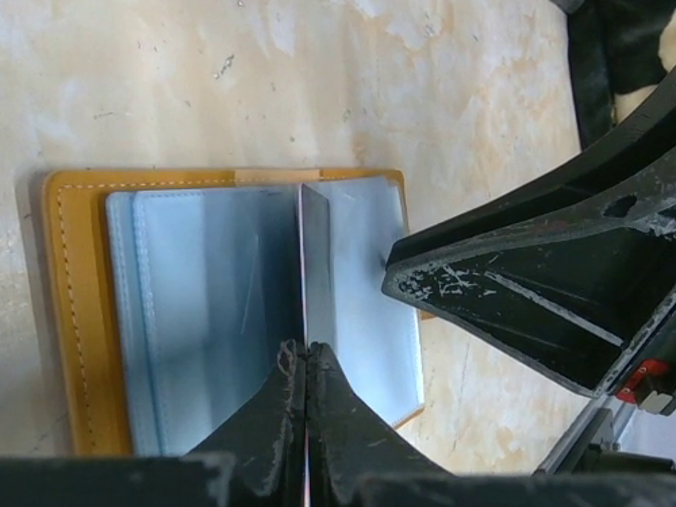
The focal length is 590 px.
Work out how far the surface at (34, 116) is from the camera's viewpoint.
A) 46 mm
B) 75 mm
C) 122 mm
C)
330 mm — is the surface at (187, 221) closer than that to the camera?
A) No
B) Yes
B)
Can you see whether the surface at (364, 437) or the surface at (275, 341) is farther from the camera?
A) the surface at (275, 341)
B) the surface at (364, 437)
A)
